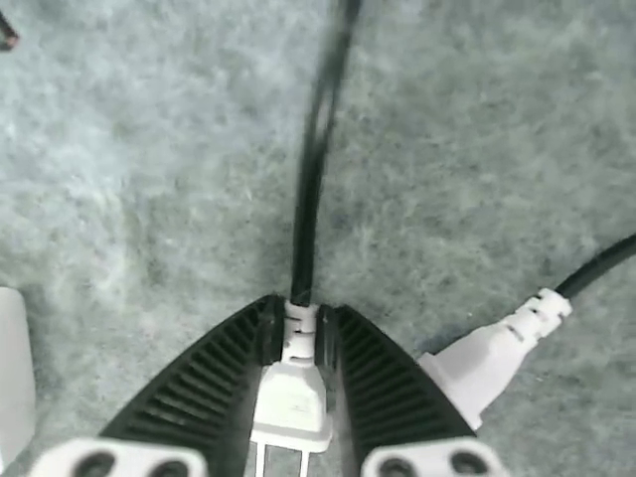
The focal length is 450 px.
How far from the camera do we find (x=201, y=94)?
0.103 m

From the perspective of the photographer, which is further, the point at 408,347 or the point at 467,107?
the point at 408,347

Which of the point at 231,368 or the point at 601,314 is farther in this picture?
the point at 601,314

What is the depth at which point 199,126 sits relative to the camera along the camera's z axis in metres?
0.105

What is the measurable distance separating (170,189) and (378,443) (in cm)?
7.3

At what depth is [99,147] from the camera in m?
0.107

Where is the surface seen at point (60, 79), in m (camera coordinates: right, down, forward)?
(-0.057, -0.035, 0.103)

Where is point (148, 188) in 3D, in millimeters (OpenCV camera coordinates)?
(-40, -11, 110)

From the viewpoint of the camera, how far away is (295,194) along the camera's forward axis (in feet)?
0.360

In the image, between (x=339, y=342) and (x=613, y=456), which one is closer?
(x=339, y=342)

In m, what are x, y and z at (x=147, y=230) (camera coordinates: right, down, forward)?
(-0.042, -0.001, 0.114)

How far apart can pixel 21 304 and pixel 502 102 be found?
0.434 feet

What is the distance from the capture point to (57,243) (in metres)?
0.116

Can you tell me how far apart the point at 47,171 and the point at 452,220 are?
0.099 meters

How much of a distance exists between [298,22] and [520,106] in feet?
0.172

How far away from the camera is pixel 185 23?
9.8cm

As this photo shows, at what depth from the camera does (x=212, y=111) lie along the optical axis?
0.340ft

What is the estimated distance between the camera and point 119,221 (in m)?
0.113

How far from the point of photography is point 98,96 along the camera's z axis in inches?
4.08

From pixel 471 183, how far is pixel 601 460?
98 mm

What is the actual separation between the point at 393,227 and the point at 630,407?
8.9cm
